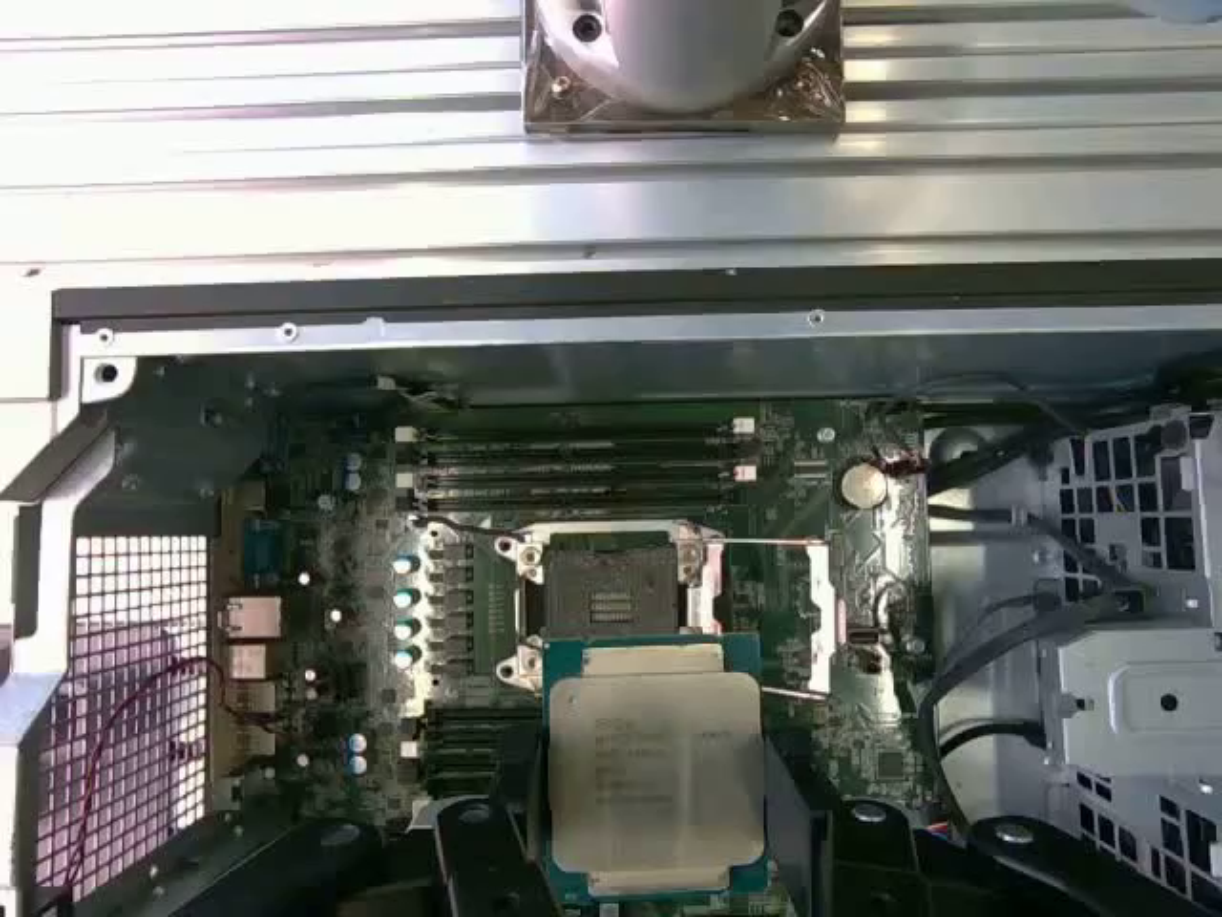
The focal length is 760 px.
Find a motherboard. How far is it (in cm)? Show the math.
Position in the image: (426, 539)
Endpoints: (229, 616), (927, 603)
Size in pixels = √((927 − 229)² + (616 − 603)²) = 698 px
True size ≈ 30.1 cm
Depth = focal length × true size / size in pixels = 760 × 30.1 / 698 = 32.8 cm
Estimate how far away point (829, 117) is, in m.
0.368
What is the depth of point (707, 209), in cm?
37.3
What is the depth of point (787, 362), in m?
0.273
